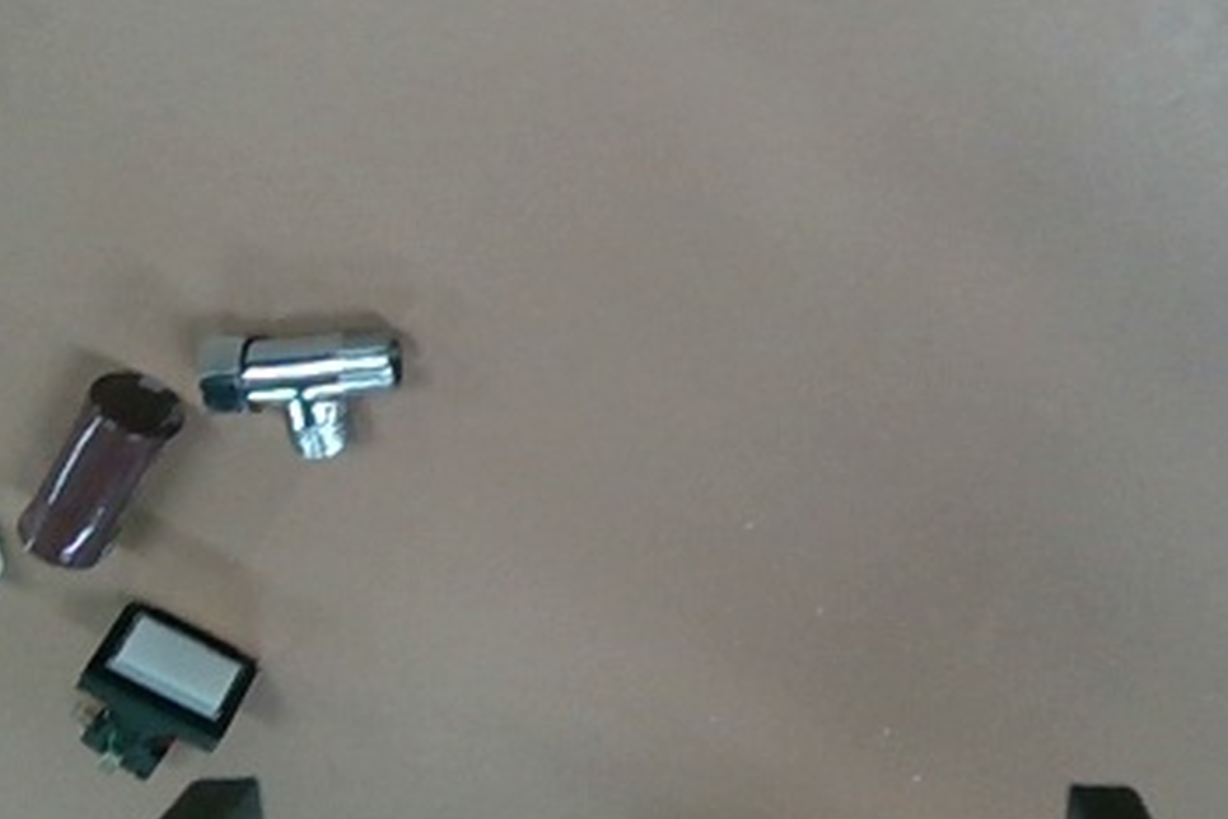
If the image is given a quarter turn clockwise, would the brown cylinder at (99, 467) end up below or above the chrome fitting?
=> above
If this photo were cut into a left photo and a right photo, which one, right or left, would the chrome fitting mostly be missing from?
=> right
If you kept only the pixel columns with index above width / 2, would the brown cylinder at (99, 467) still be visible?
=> no
